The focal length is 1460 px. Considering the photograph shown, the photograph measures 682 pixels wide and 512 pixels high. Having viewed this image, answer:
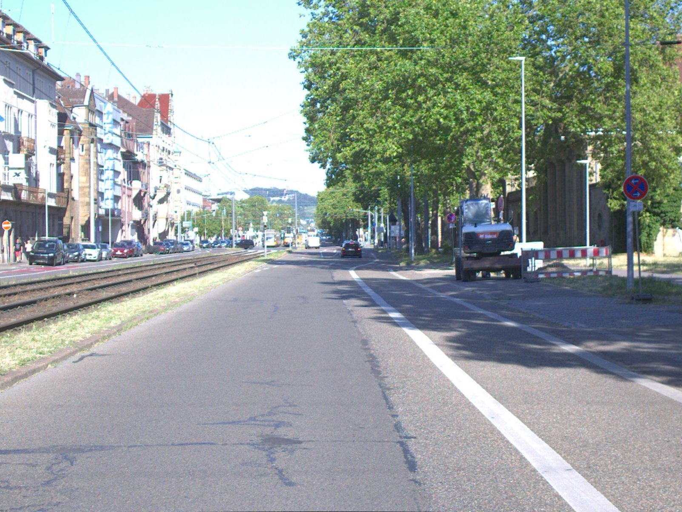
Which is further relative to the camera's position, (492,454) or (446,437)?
(446,437)

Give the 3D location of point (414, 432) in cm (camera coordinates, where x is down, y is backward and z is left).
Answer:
(137, -1143, -58)

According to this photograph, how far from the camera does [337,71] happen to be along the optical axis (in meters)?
68.8

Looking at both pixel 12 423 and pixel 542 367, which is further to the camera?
pixel 542 367

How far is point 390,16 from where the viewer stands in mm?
65071

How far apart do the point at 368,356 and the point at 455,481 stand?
9.71m

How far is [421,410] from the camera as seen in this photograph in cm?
1303

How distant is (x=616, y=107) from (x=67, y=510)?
57171 mm

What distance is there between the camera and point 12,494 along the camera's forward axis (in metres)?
8.56

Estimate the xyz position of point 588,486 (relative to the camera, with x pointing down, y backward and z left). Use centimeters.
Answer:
(141, -906, -153)

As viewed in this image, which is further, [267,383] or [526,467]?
[267,383]

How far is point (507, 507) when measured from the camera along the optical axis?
8436 millimetres

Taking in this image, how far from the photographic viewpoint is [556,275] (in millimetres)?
47503

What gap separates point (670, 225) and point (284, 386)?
66.8m

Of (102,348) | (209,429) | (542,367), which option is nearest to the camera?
(209,429)

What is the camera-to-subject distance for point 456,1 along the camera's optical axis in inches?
2521

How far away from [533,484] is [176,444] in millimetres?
2877

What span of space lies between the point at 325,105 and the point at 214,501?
62.7 metres

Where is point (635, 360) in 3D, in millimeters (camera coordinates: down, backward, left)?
(1345, -19055, -3832)

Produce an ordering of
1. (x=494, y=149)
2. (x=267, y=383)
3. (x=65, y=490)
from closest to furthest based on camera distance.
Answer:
(x=65, y=490), (x=267, y=383), (x=494, y=149)

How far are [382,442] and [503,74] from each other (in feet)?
166

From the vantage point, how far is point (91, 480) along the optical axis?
9.07m

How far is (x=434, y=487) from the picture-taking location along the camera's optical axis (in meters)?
8.85
